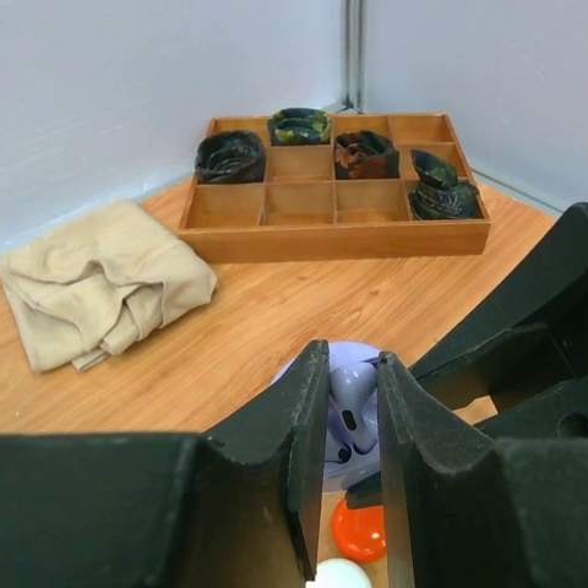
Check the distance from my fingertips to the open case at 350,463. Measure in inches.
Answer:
1.3
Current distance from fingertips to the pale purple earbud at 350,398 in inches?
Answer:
0.5
